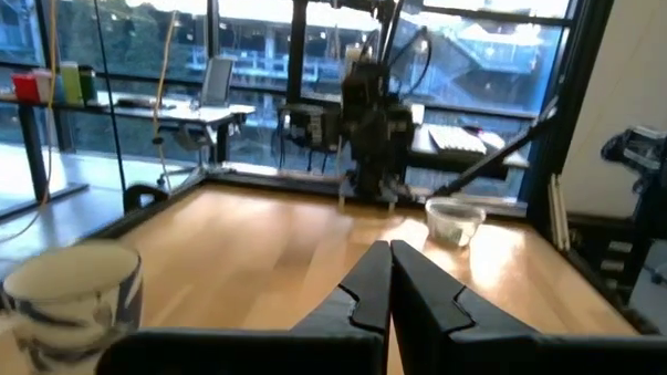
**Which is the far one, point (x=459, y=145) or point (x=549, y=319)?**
point (x=459, y=145)

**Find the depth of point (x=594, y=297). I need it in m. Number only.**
0.497

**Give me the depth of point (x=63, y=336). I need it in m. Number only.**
0.248

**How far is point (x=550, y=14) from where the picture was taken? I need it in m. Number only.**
2.648

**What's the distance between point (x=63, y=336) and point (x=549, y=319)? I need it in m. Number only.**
0.499

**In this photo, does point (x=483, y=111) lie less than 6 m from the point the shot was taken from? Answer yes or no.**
yes

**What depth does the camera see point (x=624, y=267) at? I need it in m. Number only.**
0.722

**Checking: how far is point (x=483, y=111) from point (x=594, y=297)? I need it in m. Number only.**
3.003

